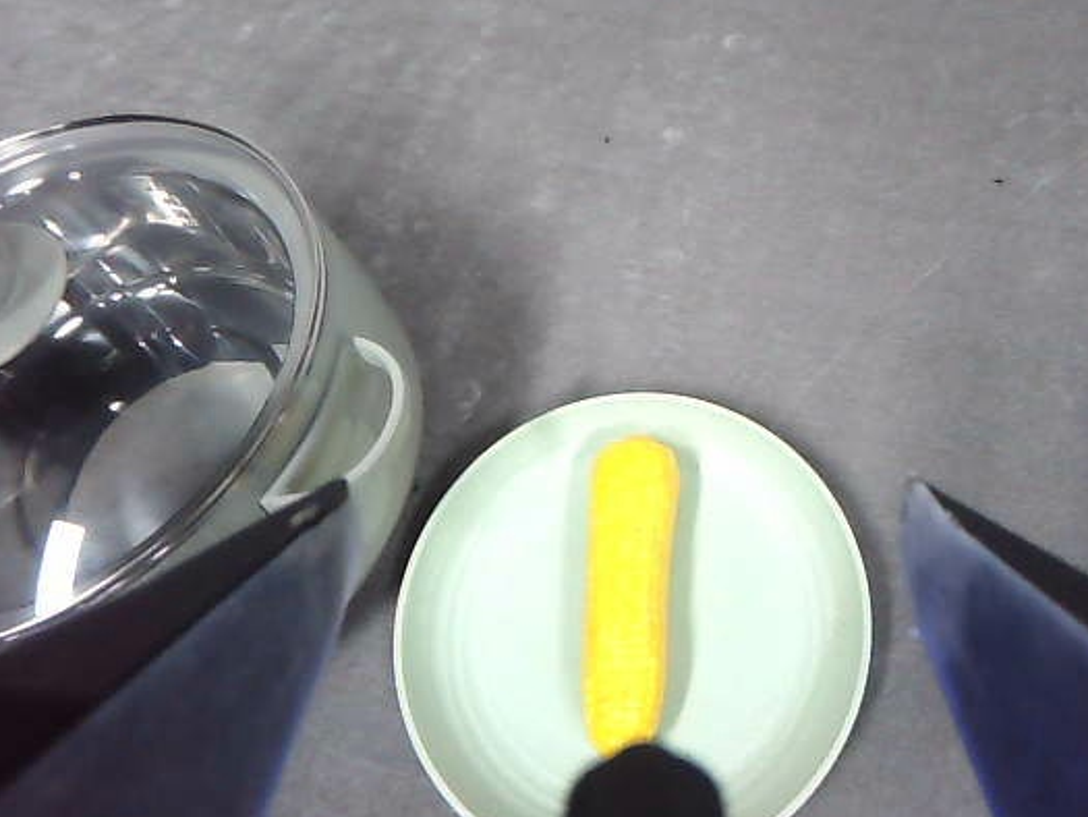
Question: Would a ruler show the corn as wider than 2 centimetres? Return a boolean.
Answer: True

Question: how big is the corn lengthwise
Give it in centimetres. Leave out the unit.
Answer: 12.5

